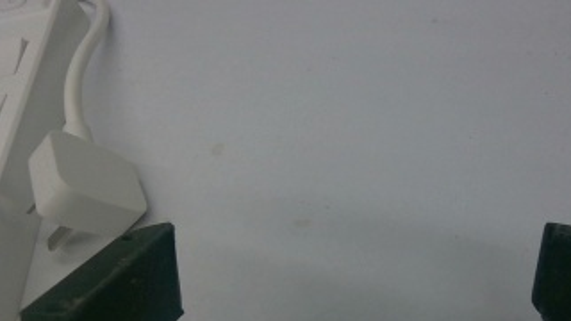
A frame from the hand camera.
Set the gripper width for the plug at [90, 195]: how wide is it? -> Somewhere near 3.9 cm.
